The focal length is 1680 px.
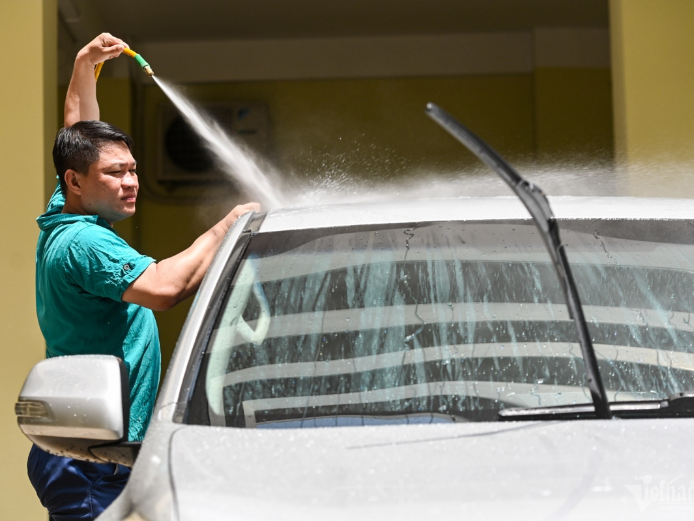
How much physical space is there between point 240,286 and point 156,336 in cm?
168

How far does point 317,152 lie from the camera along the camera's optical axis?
15.5m

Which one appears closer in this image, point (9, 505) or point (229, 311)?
point (229, 311)

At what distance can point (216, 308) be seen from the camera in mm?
3772

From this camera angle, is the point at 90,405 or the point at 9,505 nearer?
the point at 90,405

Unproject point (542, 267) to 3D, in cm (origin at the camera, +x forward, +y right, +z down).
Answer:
(390, 45, 2)

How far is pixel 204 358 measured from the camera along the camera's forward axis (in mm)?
3567

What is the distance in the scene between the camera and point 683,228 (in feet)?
13.7

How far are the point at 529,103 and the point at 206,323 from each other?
38.1 feet

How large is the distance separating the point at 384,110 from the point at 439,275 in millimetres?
11157

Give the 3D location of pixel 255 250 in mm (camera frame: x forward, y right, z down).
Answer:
(4071, -221, -24)

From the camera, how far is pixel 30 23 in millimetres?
9424

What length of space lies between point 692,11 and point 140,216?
7.42 meters

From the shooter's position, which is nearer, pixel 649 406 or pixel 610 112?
pixel 649 406

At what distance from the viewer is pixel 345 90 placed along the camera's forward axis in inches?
590

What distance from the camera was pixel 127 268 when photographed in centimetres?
478

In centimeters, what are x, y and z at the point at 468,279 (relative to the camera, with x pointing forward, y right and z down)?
(387, 28, 4)

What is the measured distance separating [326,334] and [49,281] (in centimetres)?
162

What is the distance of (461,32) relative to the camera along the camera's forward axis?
1474 centimetres

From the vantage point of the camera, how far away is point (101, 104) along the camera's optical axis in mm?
14862

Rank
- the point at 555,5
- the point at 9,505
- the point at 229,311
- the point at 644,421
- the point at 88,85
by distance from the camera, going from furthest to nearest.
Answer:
the point at 555,5 → the point at 9,505 → the point at 88,85 → the point at 229,311 → the point at 644,421

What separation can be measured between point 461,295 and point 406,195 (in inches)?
335

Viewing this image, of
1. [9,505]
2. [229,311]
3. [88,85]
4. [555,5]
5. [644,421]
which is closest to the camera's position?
[644,421]
